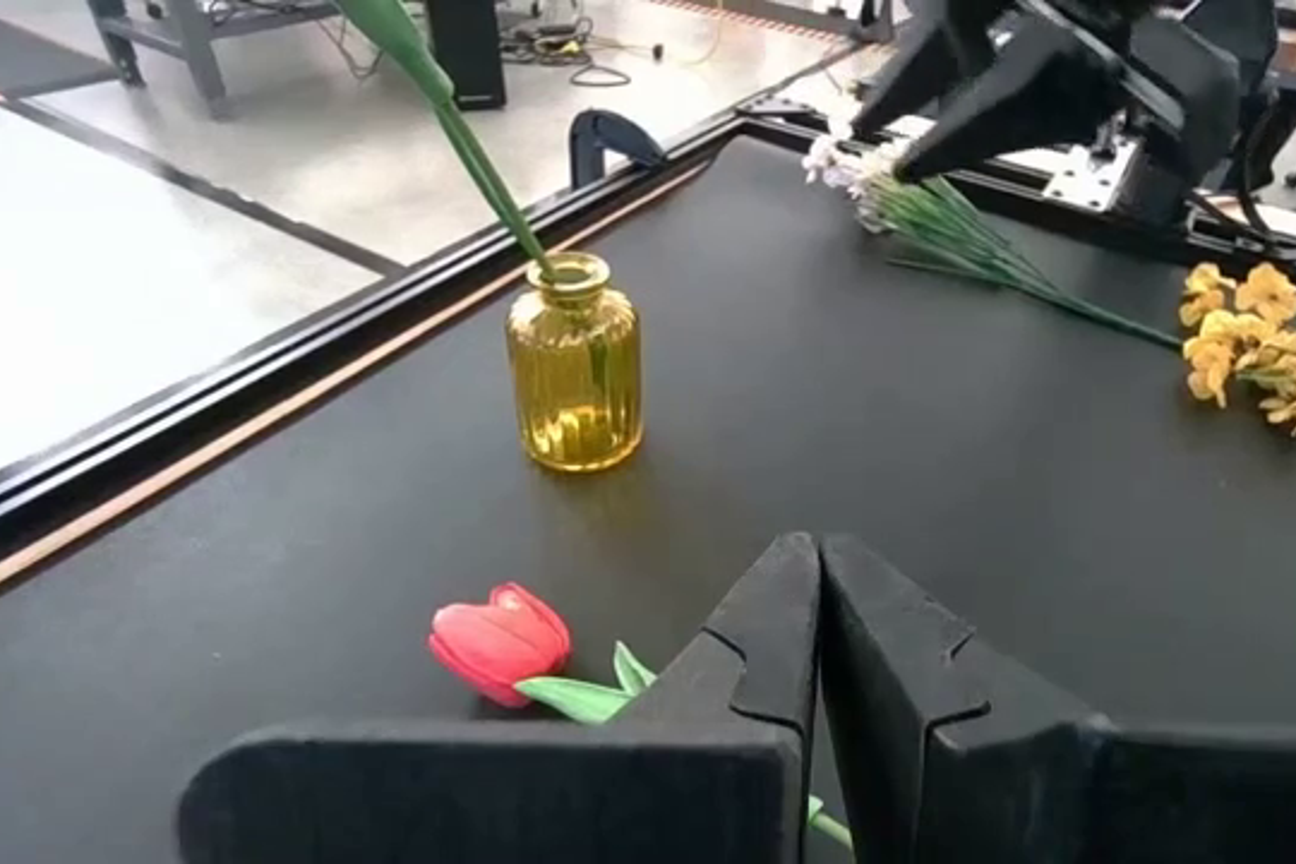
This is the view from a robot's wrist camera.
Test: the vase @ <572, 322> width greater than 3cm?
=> Yes.
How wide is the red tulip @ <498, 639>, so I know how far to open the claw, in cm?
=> 3.7cm or so.
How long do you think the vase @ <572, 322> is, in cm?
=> Probably 10.3cm.
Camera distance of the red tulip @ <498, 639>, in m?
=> Estimated at 0.275m.
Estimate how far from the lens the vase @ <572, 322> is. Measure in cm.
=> It's 34.2cm away.
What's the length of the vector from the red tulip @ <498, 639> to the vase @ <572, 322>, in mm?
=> Close to 139mm.
